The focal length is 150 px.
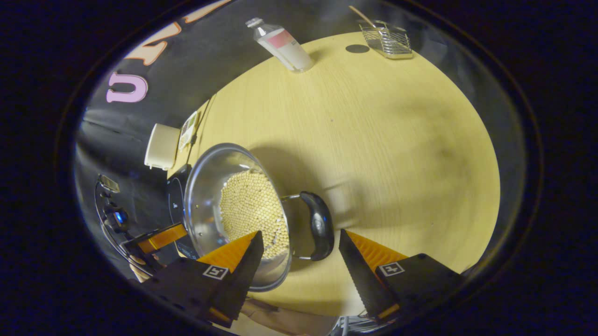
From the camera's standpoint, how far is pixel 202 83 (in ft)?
1.21

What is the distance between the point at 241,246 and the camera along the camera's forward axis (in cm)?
10.6

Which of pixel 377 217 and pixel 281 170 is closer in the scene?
pixel 377 217

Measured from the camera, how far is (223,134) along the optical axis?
0.35 meters

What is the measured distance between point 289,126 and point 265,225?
0.660ft

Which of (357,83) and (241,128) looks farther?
(241,128)

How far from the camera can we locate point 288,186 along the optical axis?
0.23m

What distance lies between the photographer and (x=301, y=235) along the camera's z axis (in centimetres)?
20.7

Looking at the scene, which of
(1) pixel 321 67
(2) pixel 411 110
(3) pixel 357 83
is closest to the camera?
(2) pixel 411 110

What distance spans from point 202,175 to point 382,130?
13.04 inches

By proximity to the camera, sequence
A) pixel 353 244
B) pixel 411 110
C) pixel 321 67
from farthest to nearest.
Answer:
1. pixel 321 67
2. pixel 411 110
3. pixel 353 244

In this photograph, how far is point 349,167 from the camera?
19.6 cm

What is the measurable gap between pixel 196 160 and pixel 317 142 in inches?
16.42

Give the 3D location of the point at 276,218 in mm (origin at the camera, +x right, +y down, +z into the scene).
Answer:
(-37, 85, 230)

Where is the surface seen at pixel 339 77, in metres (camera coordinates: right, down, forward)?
(0.075, -0.198, 0.220)

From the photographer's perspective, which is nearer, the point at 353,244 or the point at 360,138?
the point at 353,244

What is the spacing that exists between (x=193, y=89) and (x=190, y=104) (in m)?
0.11

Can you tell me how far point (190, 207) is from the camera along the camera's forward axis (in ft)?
0.84

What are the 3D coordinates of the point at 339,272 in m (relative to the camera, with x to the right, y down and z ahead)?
(0.061, 0.173, 0.173)

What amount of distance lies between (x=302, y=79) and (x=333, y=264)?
0.39 metres

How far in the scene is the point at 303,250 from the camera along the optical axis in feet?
0.66

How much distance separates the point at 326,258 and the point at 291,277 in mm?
88

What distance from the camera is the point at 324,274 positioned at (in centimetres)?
18.2
